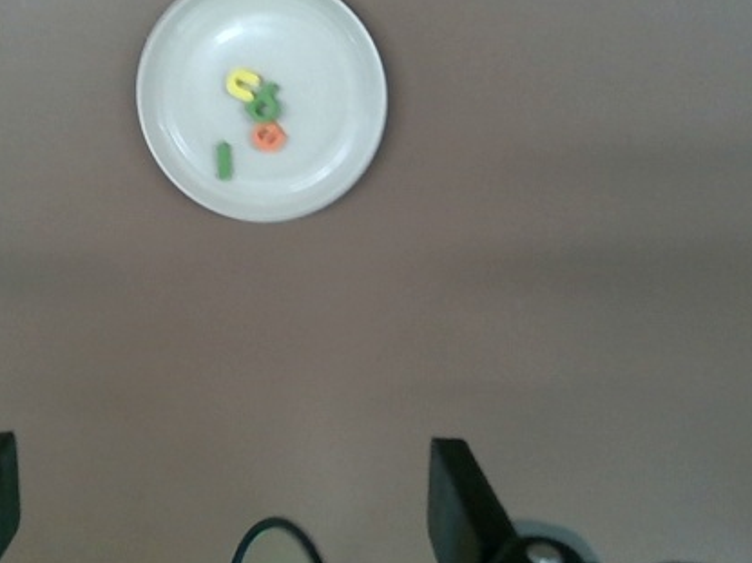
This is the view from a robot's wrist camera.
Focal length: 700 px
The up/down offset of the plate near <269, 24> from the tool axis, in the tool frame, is 6.0 inches up.
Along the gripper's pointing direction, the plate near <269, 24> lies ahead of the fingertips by 16.4 inches.
